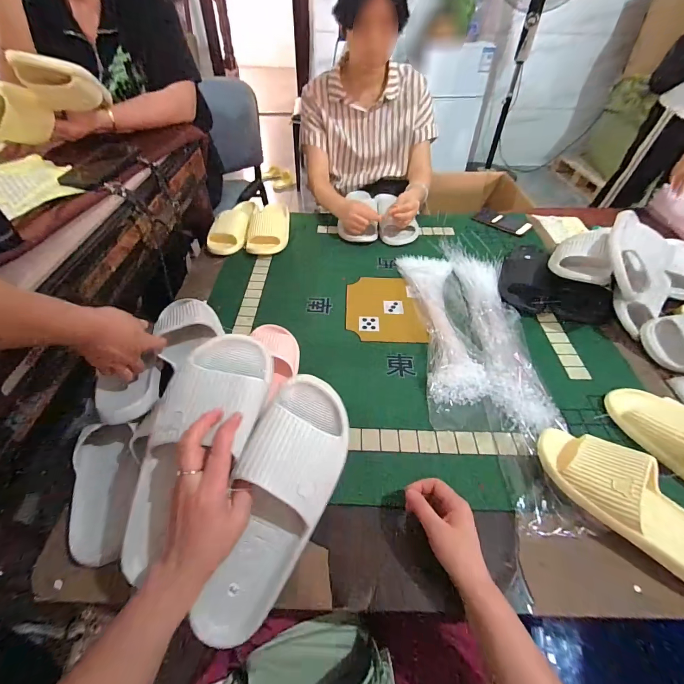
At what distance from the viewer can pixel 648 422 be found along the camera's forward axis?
546 millimetres

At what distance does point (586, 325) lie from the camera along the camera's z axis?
750 millimetres

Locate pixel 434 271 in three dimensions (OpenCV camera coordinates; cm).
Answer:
(23.0, -17.7, 86.3)

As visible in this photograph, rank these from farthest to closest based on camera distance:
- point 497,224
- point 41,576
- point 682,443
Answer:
1. point 497,224
2. point 682,443
3. point 41,576

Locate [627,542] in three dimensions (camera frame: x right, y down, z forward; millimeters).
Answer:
(357, 251, 444)

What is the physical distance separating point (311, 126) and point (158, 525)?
3.886 feet

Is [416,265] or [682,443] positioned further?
[416,265]

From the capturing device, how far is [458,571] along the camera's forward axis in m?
0.390

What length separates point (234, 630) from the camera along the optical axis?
361 millimetres

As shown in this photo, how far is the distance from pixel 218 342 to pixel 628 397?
65.4 cm

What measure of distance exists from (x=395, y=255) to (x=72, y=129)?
2.554 ft

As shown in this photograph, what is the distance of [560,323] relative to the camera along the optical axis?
0.746m

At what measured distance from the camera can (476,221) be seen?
1057 millimetres

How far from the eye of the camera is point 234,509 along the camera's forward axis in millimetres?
342

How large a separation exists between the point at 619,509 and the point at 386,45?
120.3cm

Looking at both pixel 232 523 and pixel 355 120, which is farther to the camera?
pixel 355 120

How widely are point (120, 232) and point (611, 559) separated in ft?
2.933

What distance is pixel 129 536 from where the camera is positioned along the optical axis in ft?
1.209

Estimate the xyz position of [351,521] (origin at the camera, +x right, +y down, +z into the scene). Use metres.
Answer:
(0.013, 0.250, 0.491)

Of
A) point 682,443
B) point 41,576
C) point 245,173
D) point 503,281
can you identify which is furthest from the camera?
point 245,173

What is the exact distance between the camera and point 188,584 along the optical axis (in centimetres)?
32.8

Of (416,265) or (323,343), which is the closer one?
(323,343)

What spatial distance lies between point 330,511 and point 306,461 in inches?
6.08
